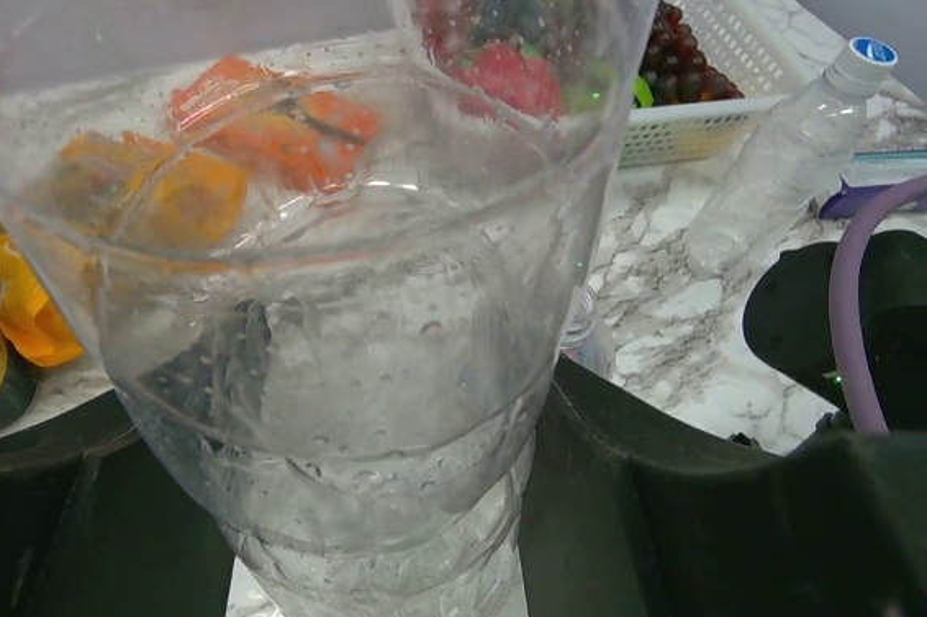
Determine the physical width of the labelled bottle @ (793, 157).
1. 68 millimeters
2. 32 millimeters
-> 1
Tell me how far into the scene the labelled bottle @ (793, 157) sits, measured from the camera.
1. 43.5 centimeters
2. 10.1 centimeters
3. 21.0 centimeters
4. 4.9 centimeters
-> 1
